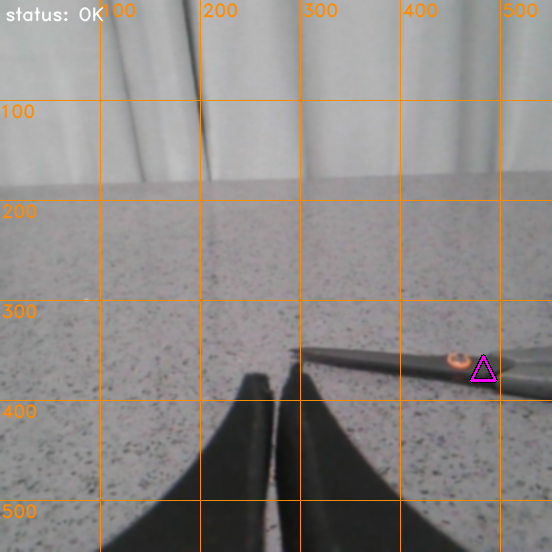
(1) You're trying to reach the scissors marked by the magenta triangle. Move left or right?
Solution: Right
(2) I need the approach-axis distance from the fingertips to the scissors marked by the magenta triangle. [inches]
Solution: 5.2 in
